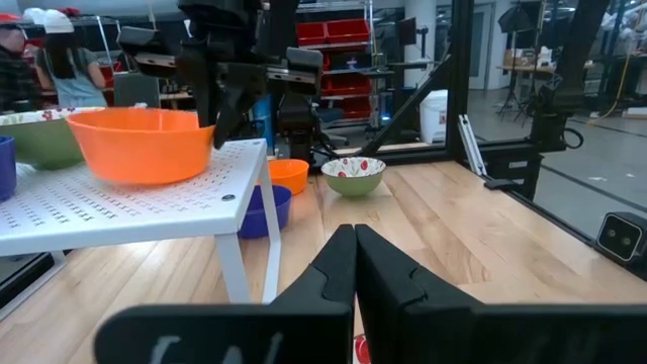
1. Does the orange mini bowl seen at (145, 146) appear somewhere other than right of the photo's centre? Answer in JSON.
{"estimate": "yes"}
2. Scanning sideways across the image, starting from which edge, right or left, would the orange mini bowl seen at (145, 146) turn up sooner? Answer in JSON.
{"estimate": "left"}
